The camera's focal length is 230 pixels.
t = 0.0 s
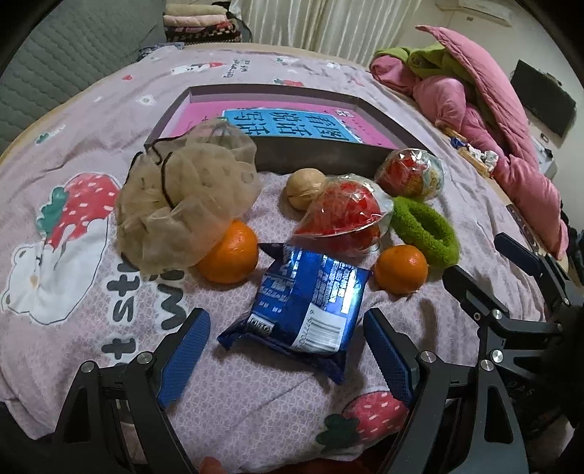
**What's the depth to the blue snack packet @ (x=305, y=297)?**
about 99 millimetres

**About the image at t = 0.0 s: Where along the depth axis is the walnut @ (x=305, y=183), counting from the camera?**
about 153 millimetres

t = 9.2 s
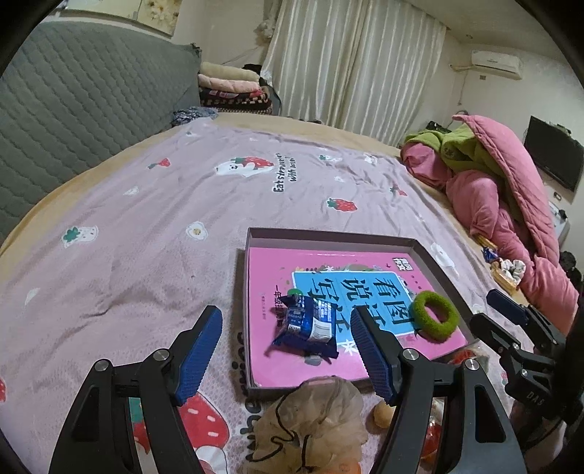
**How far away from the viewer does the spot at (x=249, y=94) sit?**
about 1458 millimetres

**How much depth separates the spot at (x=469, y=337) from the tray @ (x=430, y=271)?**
about 106 millimetres

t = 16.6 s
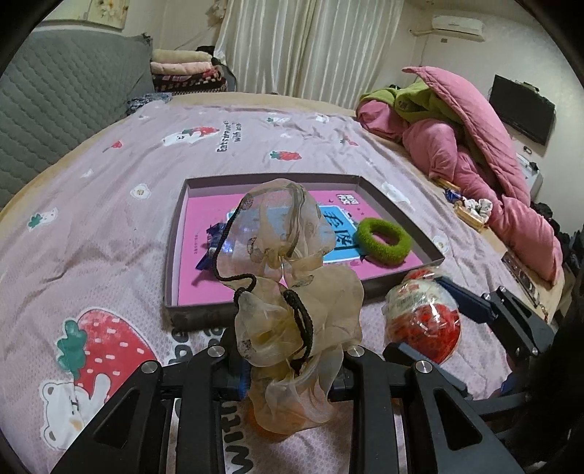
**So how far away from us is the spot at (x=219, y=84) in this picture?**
about 1432 millimetres

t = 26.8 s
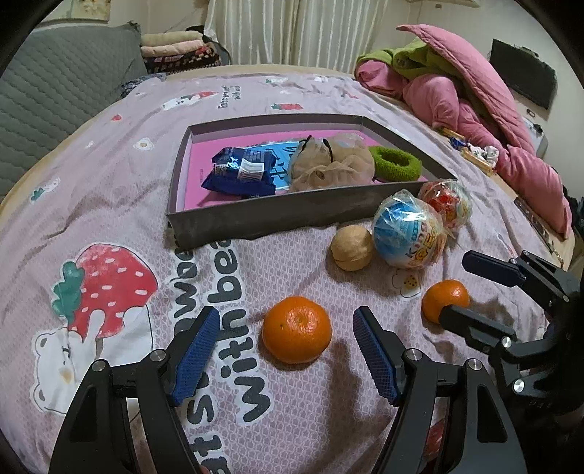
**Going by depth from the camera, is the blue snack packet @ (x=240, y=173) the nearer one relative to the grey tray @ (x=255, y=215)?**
nope

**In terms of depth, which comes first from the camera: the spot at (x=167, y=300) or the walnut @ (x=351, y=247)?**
the spot at (x=167, y=300)

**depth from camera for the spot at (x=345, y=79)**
about 733 millimetres

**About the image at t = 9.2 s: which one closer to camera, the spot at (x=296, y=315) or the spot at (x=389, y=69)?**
the spot at (x=296, y=315)

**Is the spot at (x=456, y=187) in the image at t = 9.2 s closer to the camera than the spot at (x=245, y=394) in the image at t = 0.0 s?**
nope

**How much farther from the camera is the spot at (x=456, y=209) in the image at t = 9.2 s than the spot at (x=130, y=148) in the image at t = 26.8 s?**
371 millimetres

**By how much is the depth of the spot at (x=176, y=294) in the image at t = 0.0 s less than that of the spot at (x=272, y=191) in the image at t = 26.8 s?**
81 millimetres

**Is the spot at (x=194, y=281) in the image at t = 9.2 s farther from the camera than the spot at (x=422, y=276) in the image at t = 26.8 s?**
yep

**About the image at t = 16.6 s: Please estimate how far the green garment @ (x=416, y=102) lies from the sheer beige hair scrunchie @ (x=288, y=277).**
about 983 millimetres

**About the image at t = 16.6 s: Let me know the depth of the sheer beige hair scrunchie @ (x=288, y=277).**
about 94 millimetres

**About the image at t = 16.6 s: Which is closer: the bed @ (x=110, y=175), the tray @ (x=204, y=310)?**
the tray

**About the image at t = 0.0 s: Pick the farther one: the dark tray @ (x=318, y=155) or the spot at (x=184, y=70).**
the spot at (x=184, y=70)

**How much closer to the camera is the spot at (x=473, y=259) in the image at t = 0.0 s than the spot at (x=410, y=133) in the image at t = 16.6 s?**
494 millimetres

